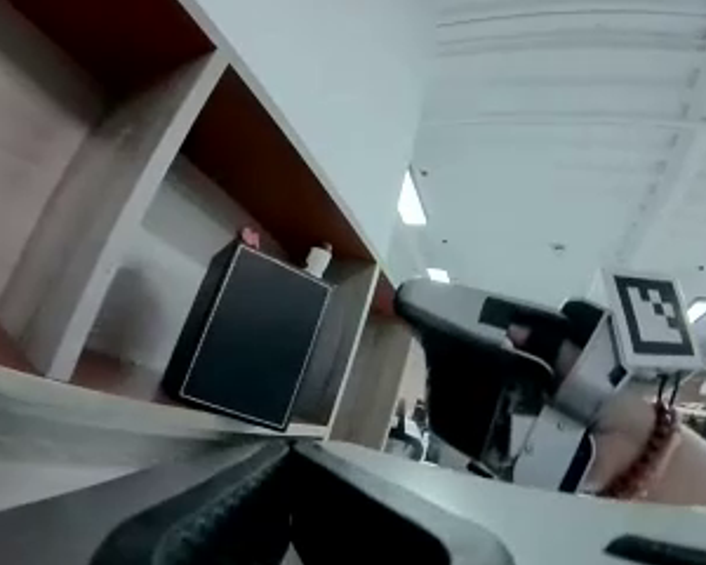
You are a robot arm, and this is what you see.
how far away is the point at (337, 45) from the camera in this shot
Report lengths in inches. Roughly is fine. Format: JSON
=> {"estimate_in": 22}
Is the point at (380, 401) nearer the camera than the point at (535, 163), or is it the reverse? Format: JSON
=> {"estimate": "point at (380, 401)"}
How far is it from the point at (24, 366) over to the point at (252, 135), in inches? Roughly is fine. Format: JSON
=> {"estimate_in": 9}
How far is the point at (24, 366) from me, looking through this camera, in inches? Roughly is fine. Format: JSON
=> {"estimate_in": 5}
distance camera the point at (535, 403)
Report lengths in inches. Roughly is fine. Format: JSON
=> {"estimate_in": 8}
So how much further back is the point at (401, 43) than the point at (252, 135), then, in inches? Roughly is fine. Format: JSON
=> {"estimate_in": 22}
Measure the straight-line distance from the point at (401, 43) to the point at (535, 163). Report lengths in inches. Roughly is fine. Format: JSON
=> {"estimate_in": 77}
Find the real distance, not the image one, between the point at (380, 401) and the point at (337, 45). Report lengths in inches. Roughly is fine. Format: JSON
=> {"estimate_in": 25}
